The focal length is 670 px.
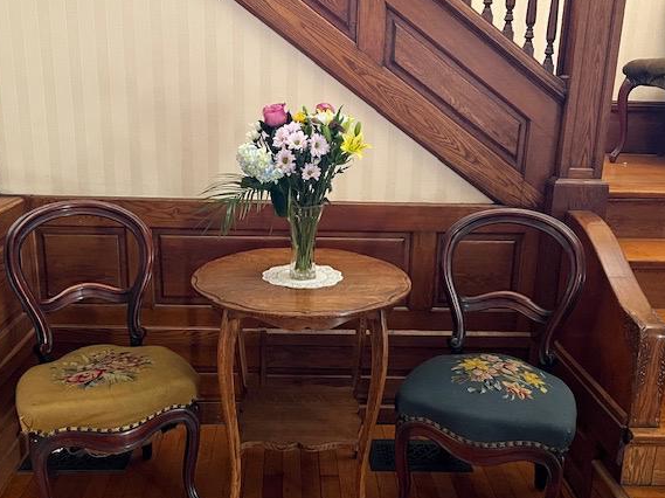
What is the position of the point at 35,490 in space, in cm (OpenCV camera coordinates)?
(-101, 82, 224)

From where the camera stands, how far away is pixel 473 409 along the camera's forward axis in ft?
6.31

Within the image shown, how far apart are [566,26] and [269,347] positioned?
5.37 ft

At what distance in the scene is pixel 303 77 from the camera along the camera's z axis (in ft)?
7.91

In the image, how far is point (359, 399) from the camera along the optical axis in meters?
2.61

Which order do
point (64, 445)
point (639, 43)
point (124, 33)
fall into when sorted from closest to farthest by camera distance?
point (64, 445) → point (124, 33) → point (639, 43)

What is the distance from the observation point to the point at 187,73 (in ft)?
7.88

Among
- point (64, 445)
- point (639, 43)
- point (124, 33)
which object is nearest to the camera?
point (64, 445)

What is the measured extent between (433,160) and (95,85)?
1.27 metres

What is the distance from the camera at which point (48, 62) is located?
7.80ft

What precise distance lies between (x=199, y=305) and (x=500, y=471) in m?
1.29

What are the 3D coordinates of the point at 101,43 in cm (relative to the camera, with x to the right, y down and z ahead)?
(-83, -73, 237)

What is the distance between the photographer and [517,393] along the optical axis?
1977 mm

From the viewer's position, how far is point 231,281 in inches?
81.0

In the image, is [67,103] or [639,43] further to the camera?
[639,43]

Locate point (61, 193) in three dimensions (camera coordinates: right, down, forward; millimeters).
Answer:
(-1021, -209, 2491)

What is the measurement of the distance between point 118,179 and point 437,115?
1.20 meters

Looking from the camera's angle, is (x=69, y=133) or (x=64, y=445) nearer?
(x=64, y=445)

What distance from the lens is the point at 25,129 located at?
243 cm

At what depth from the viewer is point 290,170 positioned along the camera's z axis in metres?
1.88

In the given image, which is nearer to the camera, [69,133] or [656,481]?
[656,481]

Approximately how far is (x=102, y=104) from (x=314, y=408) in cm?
134

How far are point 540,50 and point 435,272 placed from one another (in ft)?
6.45
